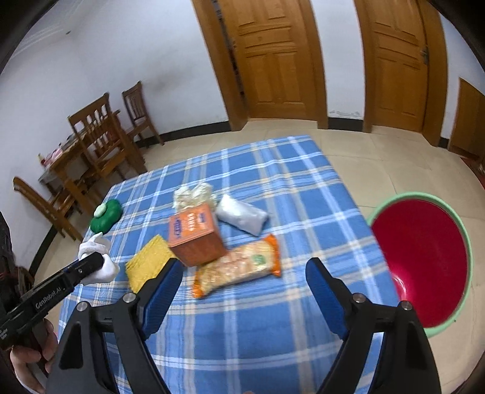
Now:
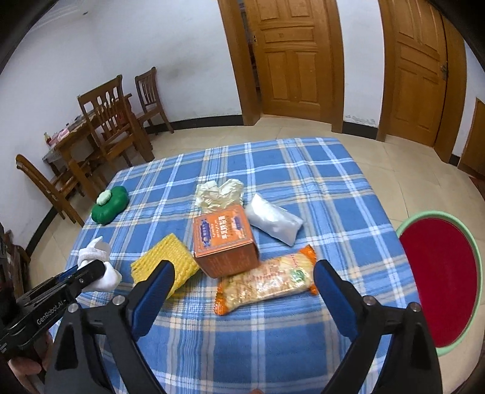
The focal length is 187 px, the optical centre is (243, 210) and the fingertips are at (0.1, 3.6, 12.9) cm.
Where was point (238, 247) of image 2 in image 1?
[202, 236]
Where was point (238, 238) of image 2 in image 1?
[201, 229]
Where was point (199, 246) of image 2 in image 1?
[172, 238]
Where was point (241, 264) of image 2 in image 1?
[209, 252]
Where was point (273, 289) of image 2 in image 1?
[238, 272]
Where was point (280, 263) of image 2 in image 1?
[244, 250]
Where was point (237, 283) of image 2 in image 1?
[209, 269]
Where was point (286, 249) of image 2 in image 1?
[253, 239]
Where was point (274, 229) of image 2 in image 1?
[240, 223]
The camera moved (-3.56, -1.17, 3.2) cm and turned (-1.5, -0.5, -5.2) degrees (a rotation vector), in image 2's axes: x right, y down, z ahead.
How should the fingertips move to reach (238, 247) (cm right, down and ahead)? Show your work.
In image 1: (202, 236)
Lens distortion: small
Corrected for the turn = (202, 236) rotated by (1.5, 0.5, 5.2) degrees = (202, 227)
Shift in x = 202 - 238 = -36 px
Pixels from centre = 202 - 243 = -41 px
Depth = (focal length * move right - pixels from centre * move ahead) / shift = (187 * (-3.56) - (-41) * 3.2) / (-36) = (-665.72 - (-131.2)) / (-36) = -534.52 / (-36) = 14.8 cm
Right of the camera = (x - centre x) * depth / focal length = (238 - 243) * 14.8 / 187 = -0.4 cm
Down from the camera = (y - centre y) * depth / focal length = (247 - 210) * 14.8 / 187 = 2.9 cm
From the fingertips = (right, down, depth) - fingertips = (-0.4, 2.9, 14.8) - (0.1, 3.6, 12.9) = (-0.5, -0.7, 1.9) cm
Between the fingers? no
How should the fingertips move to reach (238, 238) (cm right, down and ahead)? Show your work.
In image 1: (201, 229)
Lens distortion: small
Corrected for the turn = (201, 229) rotated by (1.5, 0.5, 5.2) degrees = (201, 220)
Shift in x = 201 - 238 = -37 px
Pixels from centre = 201 - 243 = -42 px
Depth = (focal length * move right - pixels from centre * move ahead) / shift = (187 * (-3.56) - (-42) * 3.2) / (-37) = (-665.72 - (-134.4)) / (-37) = -531.32 / (-37) = 14.4 cm
Right of the camera = (x - centre x) * depth / focal length = (238 - 243) * 14.4 / 187 = -0.4 cm
Down from the camera = (y - centre y) * depth / focal length = (238 - 210) * 14.4 / 187 = 2.2 cm
From the fingertips = (right, down, depth) - fingertips = (-0.4, 2.2, 14.4) - (0.1, 3.6, 12.9) = (-0.5, -1.4, 1.5) cm
Between the fingers? no
